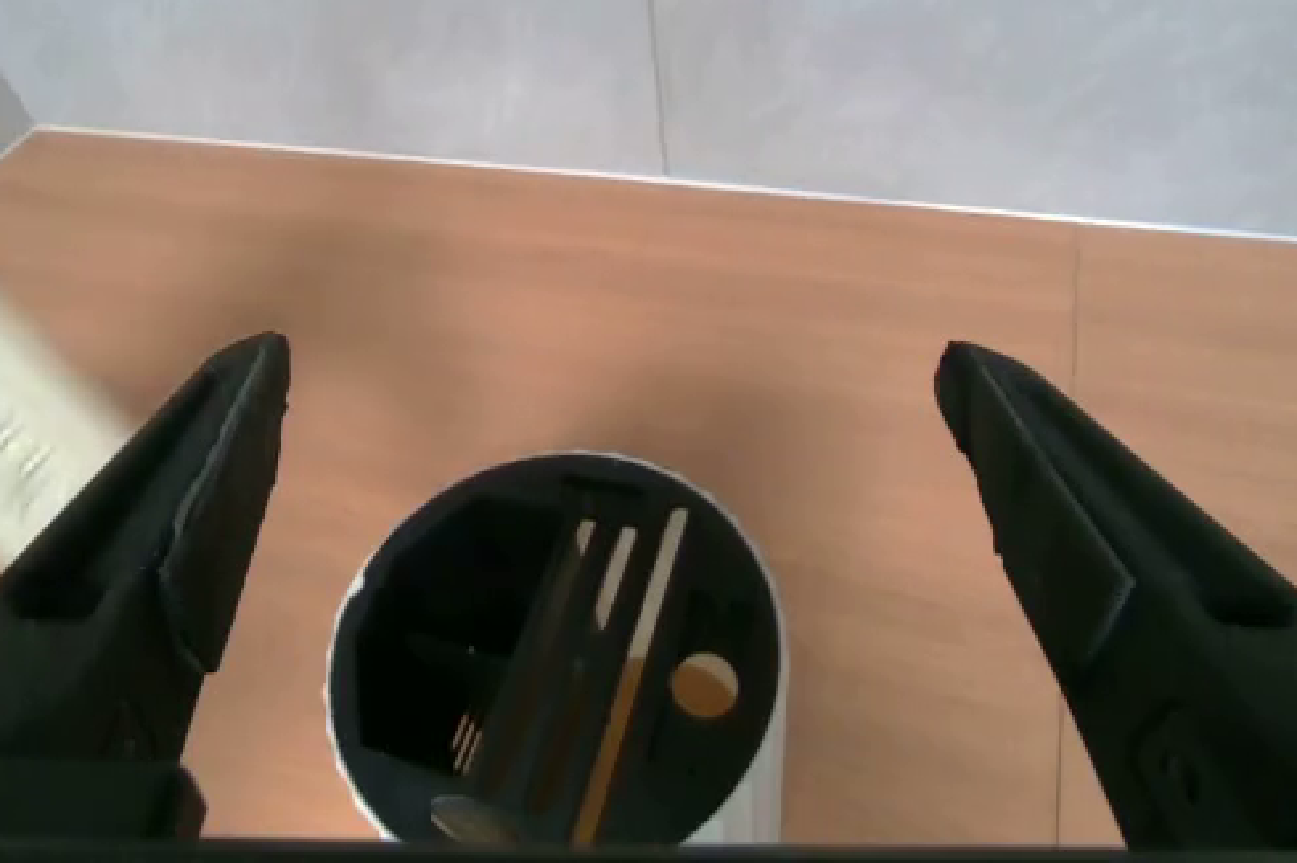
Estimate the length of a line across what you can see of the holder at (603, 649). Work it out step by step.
Actual size: about 14.3 cm
Edge pixels: (332, 649), (782, 649)
Size in the image = 782 - 332 = 450 px
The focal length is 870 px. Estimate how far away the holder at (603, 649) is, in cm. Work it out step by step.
Depth = focal length * actual size / size in the image = 870 * 14.3 / 450 = 27.6 cm
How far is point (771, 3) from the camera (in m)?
0.583
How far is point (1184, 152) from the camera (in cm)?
54.8
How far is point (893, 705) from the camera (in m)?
0.435
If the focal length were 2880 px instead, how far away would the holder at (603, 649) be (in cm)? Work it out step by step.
Depth = focal length * actual size / size in the image = 2880 * 14.3 / 450 = 91.5 cm
